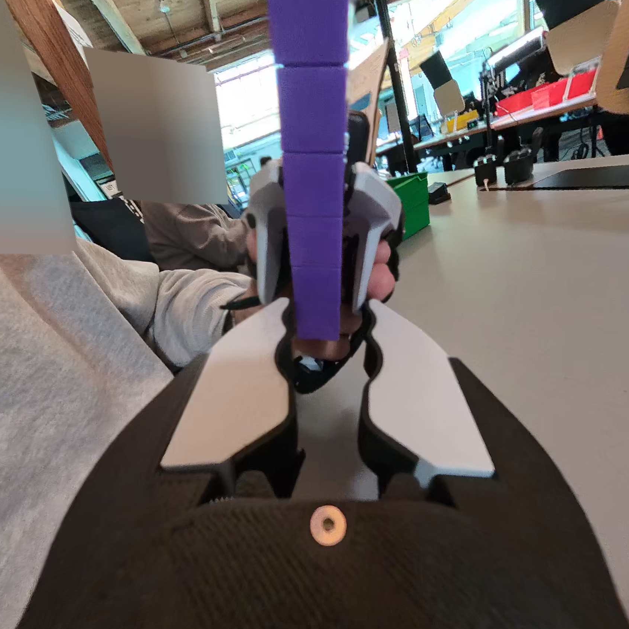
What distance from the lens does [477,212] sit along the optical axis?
22.70 inches

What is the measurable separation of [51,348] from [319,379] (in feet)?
0.659

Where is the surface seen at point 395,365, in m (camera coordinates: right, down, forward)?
(0.025, 0.016, 0.090)

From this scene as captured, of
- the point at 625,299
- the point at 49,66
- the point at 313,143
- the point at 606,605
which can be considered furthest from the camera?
the point at 49,66

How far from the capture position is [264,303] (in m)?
0.148

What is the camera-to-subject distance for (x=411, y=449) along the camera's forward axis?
66 millimetres

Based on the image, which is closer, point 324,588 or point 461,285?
point 324,588

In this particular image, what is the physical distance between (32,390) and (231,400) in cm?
21.5

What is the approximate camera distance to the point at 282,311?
11.7 centimetres

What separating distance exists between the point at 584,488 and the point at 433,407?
147 mm

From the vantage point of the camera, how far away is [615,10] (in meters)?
1.268

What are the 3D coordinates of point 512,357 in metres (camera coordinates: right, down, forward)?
(0.165, 0.036, 0.238)

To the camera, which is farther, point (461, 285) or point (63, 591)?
point (461, 285)

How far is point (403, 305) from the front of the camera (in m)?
0.378

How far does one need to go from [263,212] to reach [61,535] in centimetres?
11.4

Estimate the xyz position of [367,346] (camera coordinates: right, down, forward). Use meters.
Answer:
(0.019, 0.011, 0.104)

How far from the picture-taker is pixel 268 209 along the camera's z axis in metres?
0.129

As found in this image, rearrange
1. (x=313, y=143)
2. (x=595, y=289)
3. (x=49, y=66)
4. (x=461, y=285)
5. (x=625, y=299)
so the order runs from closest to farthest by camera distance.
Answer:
(x=313, y=143) < (x=625, y=299) < (x=595, y=289) < (x=461, y=285) < (x=49, y=66)

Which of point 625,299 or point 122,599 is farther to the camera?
point 625,299

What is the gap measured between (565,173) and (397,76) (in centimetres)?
126.6

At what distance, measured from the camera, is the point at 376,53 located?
118.7 centimetres

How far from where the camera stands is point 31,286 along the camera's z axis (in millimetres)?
261

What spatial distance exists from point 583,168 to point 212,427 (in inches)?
32.16
